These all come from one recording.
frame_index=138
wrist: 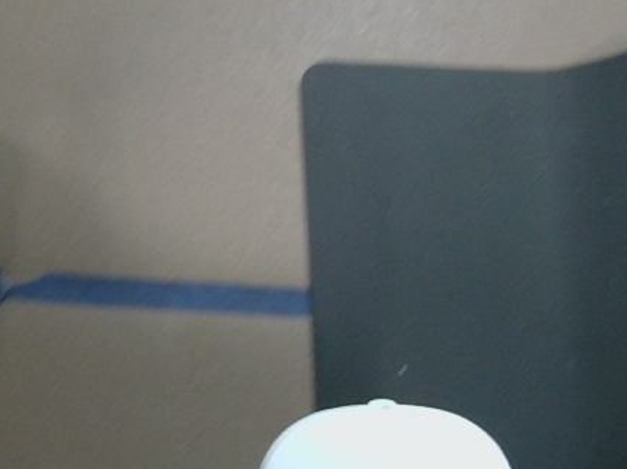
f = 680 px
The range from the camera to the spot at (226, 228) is 9.2 inches.
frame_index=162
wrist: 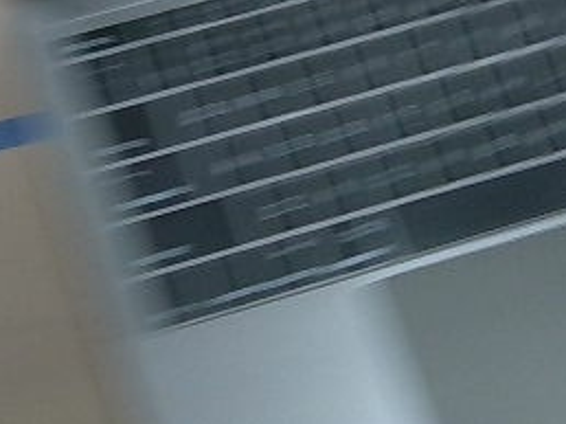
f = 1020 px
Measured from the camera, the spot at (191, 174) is 13.2 inches away.
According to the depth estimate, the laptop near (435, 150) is 13.7 inches from the camera.
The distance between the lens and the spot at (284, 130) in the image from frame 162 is 13.4 inches.
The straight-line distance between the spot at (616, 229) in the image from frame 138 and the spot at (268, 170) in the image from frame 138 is 5.0 inches.
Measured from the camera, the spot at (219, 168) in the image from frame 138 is 9.4 inches away.
